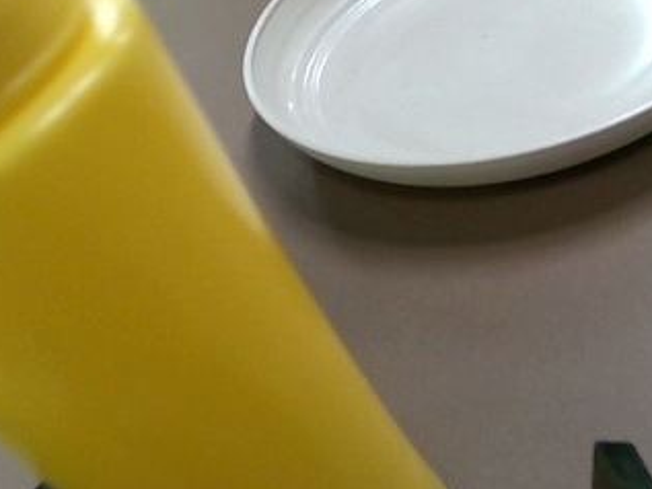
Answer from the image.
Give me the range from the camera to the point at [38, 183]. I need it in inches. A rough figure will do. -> 3in
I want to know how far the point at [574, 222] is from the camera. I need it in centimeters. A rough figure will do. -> 22cm
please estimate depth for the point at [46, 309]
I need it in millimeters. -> 84mm
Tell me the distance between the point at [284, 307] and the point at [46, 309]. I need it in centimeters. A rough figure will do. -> 3cm
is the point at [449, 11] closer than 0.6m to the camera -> yes
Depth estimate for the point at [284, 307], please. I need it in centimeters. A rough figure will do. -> 11cm
